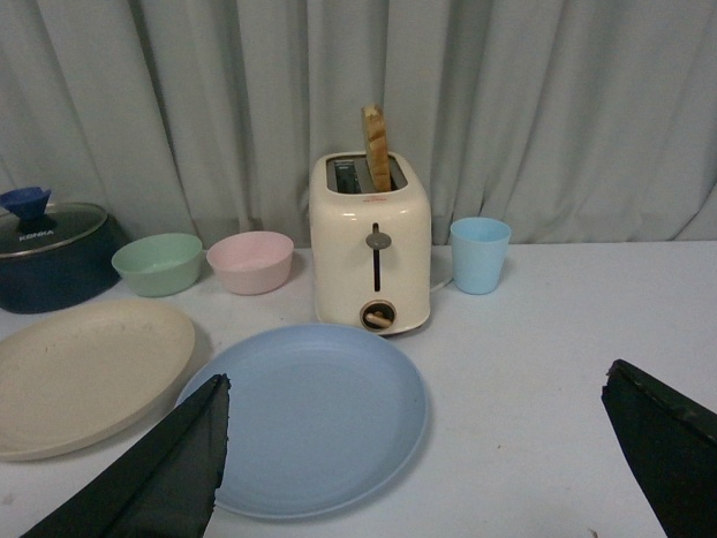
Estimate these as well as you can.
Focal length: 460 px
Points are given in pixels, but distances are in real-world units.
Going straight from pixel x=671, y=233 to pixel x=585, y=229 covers 140 millimeters.
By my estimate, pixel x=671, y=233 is 712 millimeters from the camera.
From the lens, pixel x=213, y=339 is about 541 millimeters away.
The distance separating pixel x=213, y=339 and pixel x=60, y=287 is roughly 229 millimeters.
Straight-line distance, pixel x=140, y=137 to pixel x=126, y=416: 393 millimeters.
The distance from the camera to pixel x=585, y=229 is 709 millimeters.
